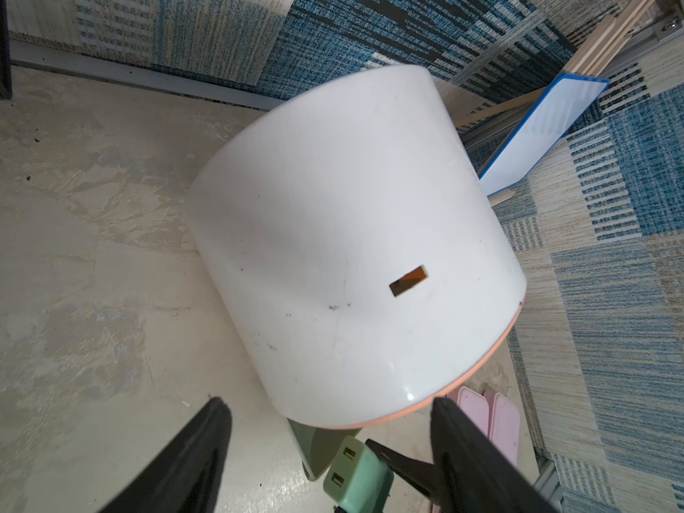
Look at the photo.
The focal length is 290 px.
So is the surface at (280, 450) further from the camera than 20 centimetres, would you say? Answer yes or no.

Yes.

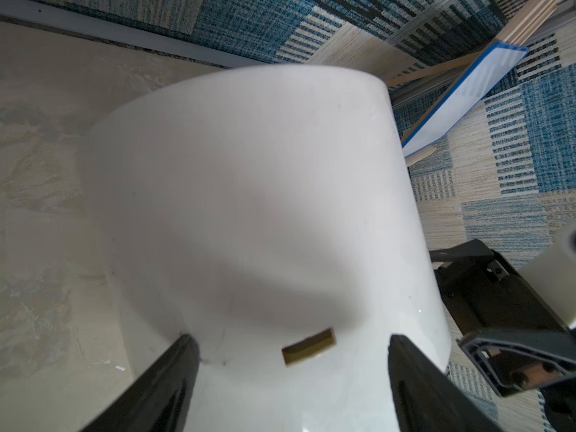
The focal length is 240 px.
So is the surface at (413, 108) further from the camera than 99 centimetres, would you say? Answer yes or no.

No.

